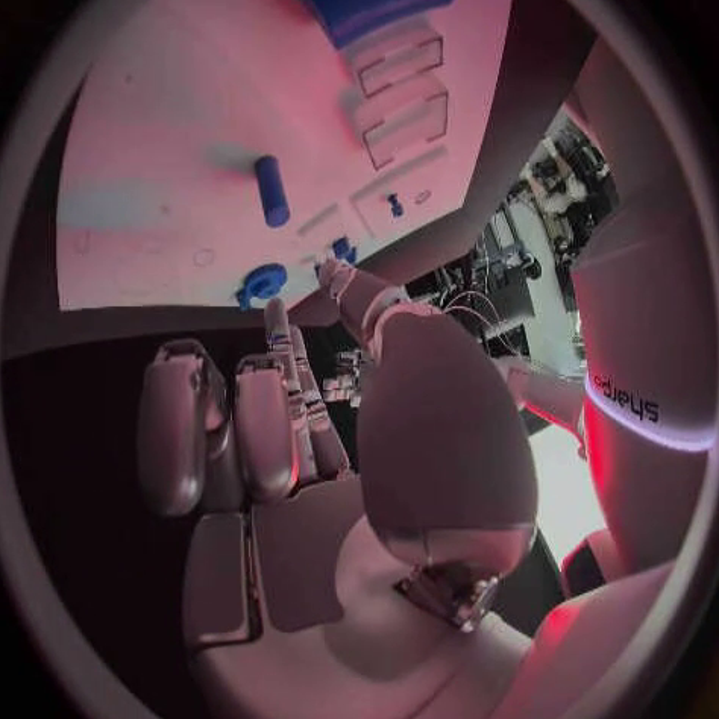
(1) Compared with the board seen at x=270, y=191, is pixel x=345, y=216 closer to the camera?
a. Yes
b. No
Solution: b. No
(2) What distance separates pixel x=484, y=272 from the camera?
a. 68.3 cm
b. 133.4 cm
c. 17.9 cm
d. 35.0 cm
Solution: b. 133.4 cm
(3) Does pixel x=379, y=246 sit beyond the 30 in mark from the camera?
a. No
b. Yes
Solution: a. No
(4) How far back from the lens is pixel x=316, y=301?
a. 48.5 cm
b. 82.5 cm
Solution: a. 48.5 cm
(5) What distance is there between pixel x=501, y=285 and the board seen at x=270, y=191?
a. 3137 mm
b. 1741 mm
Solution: b. 1741 mm
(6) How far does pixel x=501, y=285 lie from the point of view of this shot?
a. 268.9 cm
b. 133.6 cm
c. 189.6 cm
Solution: b. 133.6 cm
